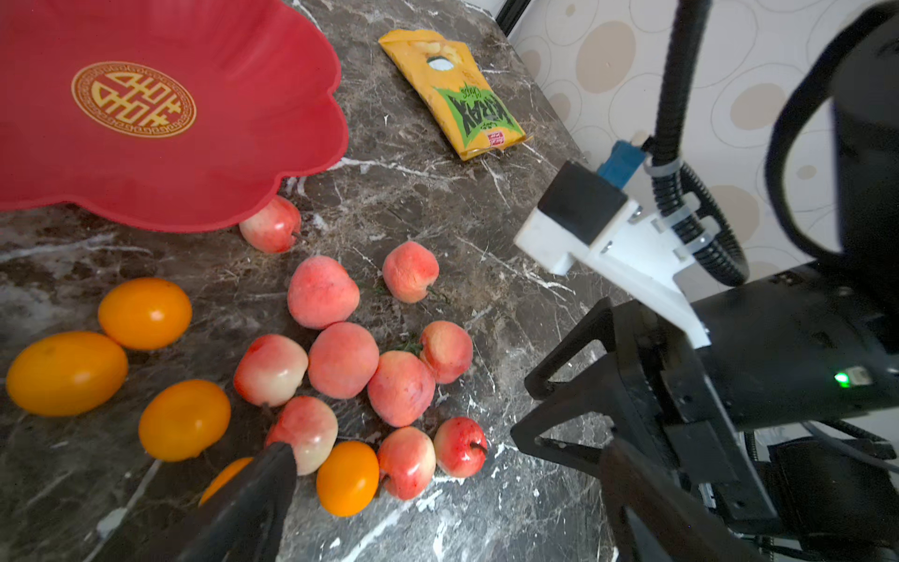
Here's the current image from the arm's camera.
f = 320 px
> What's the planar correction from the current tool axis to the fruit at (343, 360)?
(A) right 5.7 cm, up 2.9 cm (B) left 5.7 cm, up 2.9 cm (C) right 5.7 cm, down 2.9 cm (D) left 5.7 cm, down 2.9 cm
D
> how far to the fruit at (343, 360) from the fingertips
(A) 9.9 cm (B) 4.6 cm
A
